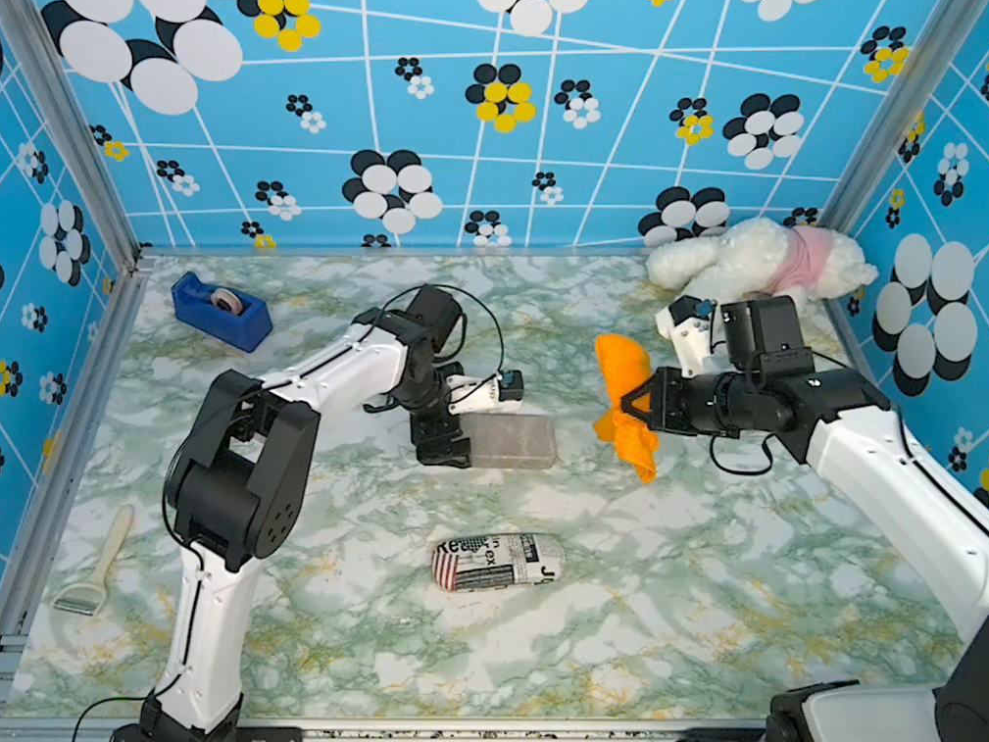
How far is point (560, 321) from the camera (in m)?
1.140
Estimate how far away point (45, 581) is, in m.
0.885
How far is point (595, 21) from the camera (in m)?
0.961
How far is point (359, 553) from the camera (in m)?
0.903
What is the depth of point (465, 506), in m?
0.942
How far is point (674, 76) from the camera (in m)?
1.024
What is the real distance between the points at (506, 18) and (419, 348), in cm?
49.2
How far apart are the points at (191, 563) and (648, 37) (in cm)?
84.6
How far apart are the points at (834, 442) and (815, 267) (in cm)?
61.9
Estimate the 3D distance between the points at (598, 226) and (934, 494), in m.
0.794
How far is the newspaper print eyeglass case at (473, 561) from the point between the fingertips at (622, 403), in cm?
25.8
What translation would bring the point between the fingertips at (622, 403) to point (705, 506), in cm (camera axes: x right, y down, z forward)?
13.5, 14.7, 10.3
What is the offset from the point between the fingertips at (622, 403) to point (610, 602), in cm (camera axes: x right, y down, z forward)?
-0.9, 24.1, 2.4
